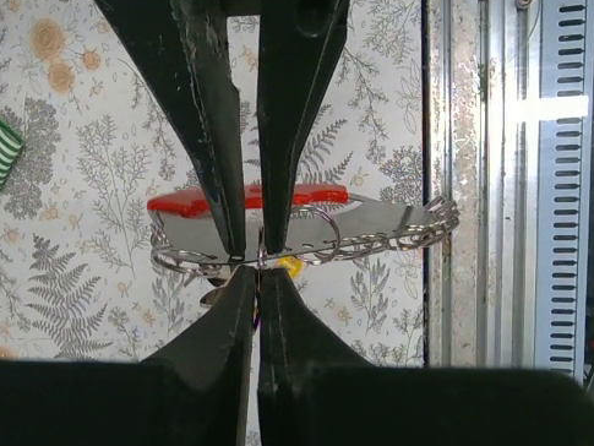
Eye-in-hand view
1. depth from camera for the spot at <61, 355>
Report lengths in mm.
514 mm.
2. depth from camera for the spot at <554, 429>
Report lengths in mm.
32 mm.
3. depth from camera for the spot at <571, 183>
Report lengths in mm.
414 mm.
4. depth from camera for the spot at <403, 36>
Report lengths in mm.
418 mm.
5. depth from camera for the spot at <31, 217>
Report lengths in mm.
497 mm.
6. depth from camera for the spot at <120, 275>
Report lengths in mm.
490 mm.
